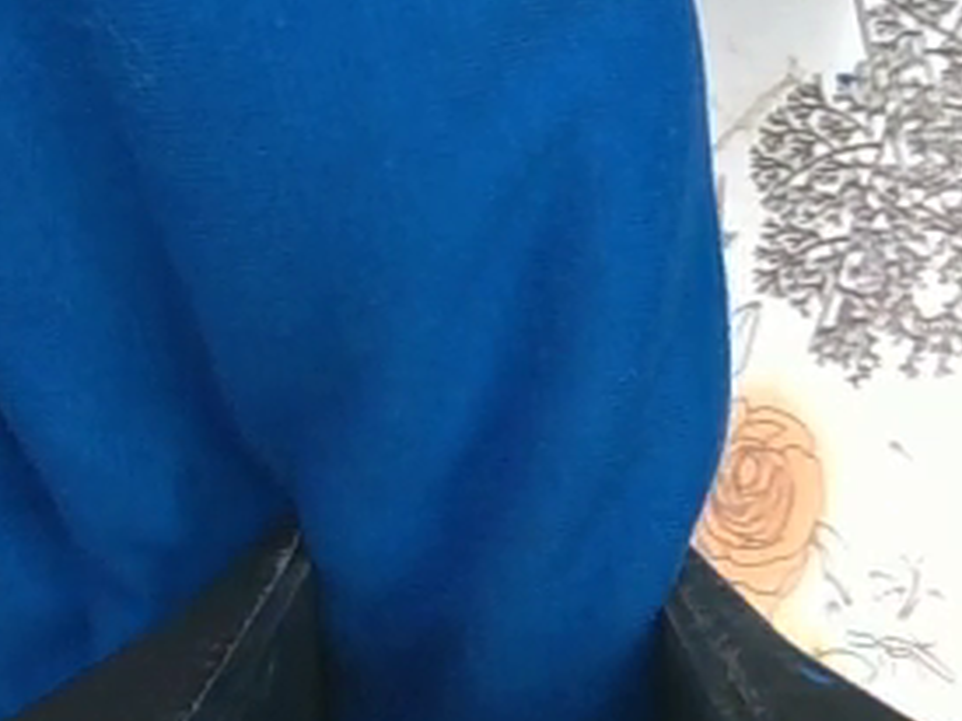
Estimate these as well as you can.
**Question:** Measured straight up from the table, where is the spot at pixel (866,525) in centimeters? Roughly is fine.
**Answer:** 0cm.

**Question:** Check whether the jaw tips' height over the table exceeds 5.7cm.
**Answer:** No.

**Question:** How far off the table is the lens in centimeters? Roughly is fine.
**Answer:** 16cm.

